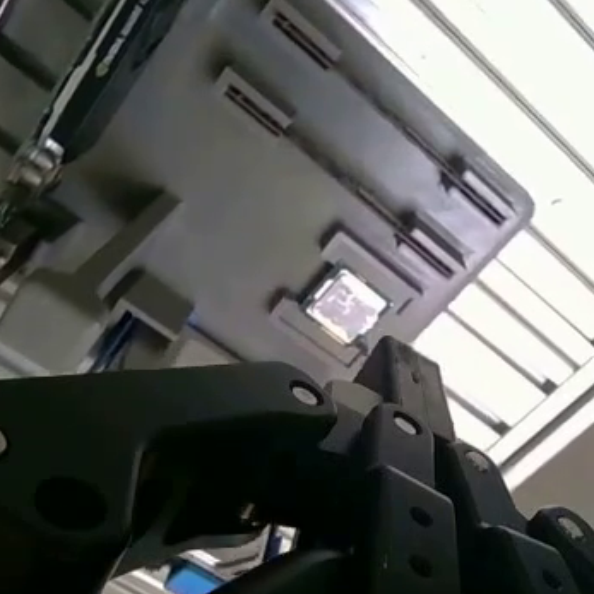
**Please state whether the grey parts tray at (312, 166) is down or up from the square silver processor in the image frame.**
Up

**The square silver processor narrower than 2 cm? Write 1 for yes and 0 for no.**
0

